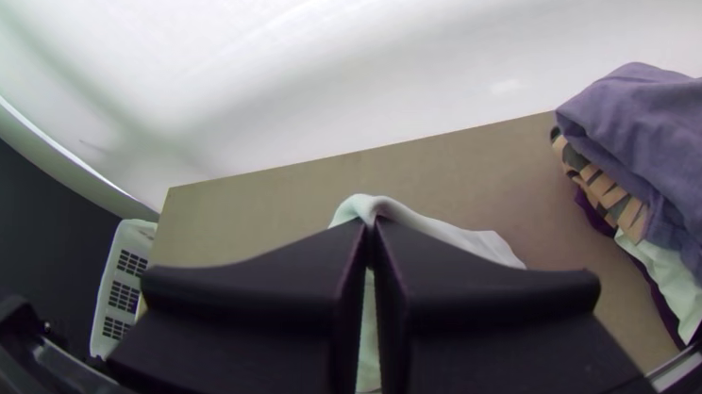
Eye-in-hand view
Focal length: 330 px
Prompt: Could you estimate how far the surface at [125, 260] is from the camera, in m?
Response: 0.975 m

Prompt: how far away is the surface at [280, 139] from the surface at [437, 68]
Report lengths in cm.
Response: 32.3 cm

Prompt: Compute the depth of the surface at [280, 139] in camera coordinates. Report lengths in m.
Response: 0.598 m

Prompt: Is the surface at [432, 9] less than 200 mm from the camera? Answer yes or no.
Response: no

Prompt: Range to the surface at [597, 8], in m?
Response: 0.268 m

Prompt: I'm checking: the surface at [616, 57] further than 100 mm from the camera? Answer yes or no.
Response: yes

